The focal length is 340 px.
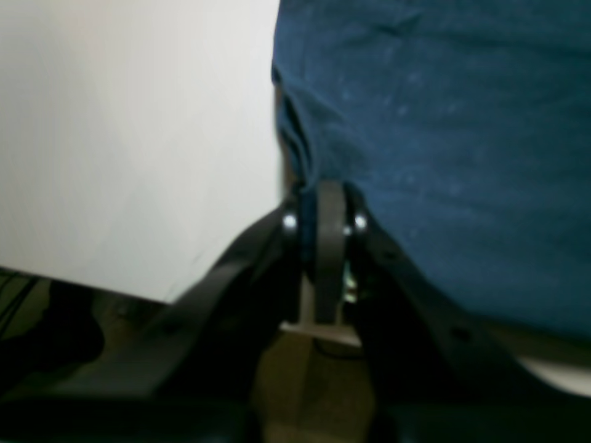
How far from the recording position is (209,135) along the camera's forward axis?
178mm

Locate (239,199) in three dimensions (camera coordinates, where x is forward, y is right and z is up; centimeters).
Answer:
(17.2, -2.8, 1.1)

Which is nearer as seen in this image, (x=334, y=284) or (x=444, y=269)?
(x=334, y=284)

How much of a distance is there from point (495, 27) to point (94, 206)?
0.737ft

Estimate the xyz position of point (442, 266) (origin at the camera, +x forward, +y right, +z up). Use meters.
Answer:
(0.140, 0.063, -0.019)

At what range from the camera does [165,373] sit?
53mm

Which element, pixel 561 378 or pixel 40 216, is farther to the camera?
pixel 40 216

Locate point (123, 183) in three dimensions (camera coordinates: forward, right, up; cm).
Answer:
(18.8, -9.3, 2.1)

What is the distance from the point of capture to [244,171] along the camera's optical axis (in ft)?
0.566

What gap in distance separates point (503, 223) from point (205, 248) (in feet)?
0.466

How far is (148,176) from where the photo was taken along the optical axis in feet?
0.607

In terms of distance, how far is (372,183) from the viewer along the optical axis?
147 millimetres

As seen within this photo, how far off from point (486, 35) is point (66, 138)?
227 mm

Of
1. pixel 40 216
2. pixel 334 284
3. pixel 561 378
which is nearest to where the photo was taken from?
pixel 334 284

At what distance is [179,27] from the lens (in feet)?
0.611

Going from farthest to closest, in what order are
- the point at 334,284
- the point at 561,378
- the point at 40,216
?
1. the point at 40,216
2. the point at 561,378
3. the point at 334,284

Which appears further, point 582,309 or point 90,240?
point 90,240

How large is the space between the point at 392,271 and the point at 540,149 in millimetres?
123

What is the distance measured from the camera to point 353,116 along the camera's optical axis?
0.503 ft

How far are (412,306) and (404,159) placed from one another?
3.84 inches

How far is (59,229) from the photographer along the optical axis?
0.636 feet

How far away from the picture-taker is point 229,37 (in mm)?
180

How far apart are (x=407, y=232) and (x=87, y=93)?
19.0 centimetres
